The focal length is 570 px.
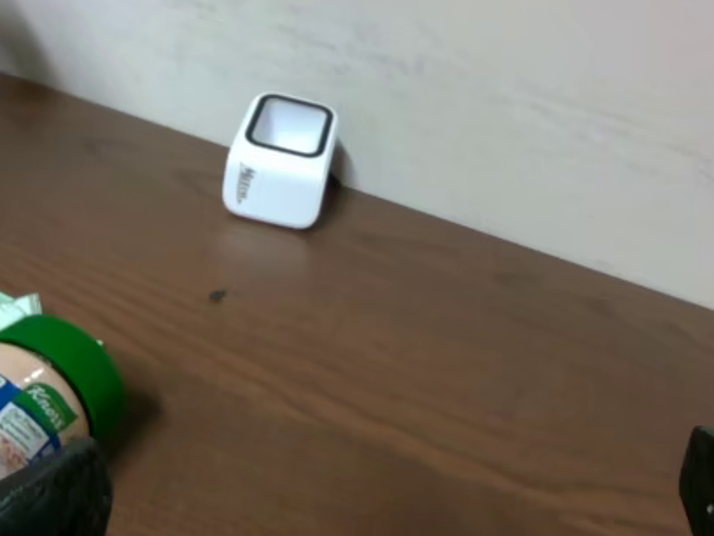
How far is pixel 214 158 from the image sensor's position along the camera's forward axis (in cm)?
61.6

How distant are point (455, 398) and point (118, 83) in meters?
0.539

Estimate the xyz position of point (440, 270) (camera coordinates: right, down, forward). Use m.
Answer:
(0.076, 0.002, 0.512)

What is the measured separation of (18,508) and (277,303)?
34.4cm

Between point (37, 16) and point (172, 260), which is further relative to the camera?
point (37, 16)

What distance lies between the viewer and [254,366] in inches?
14.04

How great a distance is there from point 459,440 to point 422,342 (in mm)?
92

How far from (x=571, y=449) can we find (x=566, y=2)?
0.378m

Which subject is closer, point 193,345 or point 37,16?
point 193,345

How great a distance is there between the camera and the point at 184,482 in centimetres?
27.8

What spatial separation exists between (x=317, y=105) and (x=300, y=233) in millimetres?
130

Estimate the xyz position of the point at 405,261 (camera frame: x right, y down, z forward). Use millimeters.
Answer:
(44, -5, 514)

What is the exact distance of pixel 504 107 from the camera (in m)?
0.544

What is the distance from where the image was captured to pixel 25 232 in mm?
429

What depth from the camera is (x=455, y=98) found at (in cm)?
55.4

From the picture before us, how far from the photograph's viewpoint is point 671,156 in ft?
1.694

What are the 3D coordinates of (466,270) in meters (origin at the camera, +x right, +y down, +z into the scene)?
(0.102, 0.002, 0.522)

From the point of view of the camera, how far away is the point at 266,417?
0.323 meters

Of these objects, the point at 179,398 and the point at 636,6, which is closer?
the point at 179,398

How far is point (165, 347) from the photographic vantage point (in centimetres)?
35.5

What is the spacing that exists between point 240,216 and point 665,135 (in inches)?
15.65

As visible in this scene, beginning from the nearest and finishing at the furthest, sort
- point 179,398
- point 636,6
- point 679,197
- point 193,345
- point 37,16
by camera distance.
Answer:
point 179,398
point 193,345
point 636,6
point 679,197
point 37,16

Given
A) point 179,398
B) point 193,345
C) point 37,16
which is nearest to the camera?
point 179,398
